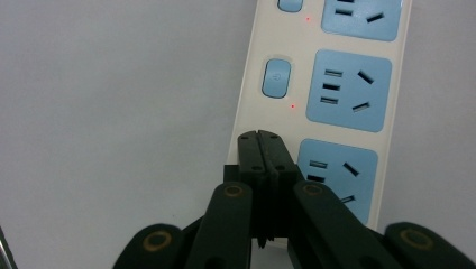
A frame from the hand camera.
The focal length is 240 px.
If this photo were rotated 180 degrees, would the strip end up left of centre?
Yes.
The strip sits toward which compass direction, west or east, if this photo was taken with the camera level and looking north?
East.
